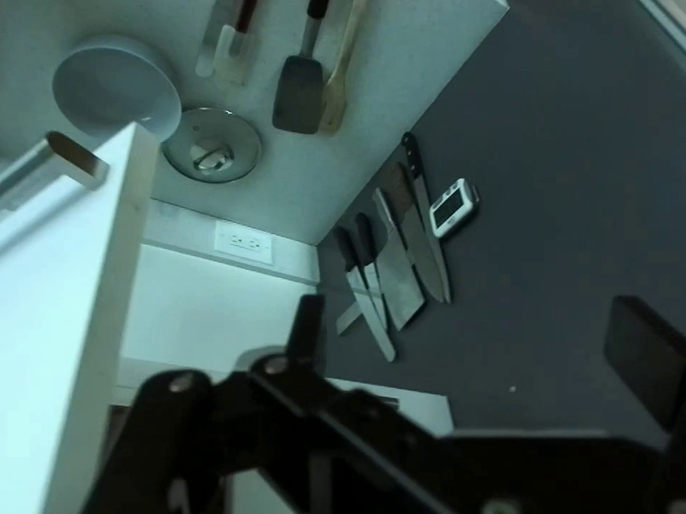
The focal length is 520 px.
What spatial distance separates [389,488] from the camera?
78 millimetres

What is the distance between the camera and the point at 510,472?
0.085 m

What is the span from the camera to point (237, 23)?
77.2cm

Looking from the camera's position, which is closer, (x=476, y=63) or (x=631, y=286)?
(x=631, y=286)

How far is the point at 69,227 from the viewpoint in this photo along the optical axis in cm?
29.1

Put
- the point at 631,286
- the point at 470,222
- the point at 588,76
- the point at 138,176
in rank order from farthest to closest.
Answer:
the point at 470,222, the point at 588,76, the point at 631,286, the point at 138,176

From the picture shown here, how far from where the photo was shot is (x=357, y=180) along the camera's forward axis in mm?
1048

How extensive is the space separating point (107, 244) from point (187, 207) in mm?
831

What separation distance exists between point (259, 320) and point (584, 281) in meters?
0.631

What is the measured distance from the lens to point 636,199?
1.763 feet

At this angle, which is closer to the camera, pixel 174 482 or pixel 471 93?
pixel 174 482

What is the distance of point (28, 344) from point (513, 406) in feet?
1.670

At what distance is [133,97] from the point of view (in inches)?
33.30

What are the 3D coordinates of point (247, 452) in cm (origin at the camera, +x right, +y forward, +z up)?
(-2.1, 11.6, -4.3)

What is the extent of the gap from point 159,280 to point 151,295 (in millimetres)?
37

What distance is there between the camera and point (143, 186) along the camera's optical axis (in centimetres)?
29.3

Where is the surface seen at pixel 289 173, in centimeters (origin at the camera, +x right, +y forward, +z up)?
(-10.2, 101.4, 16.2)
